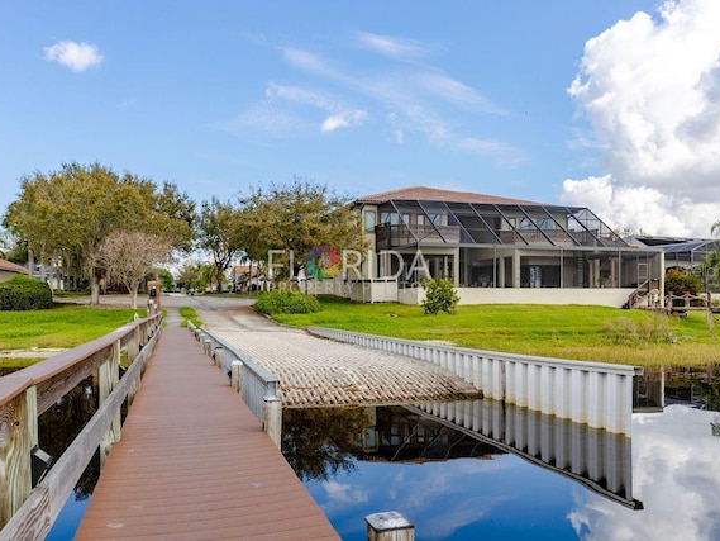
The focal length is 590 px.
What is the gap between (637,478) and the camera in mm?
7577

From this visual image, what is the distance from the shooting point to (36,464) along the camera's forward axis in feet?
9.00

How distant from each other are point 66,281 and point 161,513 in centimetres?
6634

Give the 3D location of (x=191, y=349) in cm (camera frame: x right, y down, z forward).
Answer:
(-461, 215, 1620)

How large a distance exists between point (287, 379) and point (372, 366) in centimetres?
213

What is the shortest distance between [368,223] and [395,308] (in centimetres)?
922

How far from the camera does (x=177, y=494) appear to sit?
4.51m

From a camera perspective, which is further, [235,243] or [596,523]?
[235,243]

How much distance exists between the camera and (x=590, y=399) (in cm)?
943

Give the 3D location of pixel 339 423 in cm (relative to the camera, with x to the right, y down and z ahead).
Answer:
(-35, 263, 1022)

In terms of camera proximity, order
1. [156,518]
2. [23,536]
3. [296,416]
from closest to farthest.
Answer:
[23,536], [156,518], [296,416]

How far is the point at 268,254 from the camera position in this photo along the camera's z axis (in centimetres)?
3410

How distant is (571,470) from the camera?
25.6 feet

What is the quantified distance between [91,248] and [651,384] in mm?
29511

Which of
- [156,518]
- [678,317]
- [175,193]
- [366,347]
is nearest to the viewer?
[156,518]

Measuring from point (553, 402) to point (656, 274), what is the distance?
2975cm

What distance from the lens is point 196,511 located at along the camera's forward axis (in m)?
4.15

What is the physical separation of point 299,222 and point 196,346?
17.6 meters

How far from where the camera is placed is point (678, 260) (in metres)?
45.0

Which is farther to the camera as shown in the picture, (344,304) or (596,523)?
(344,304)

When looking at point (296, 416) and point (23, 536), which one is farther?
point (296, 416)

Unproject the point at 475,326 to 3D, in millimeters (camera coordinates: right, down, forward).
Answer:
(4720, 2285, 24481)

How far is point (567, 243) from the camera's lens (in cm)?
3573
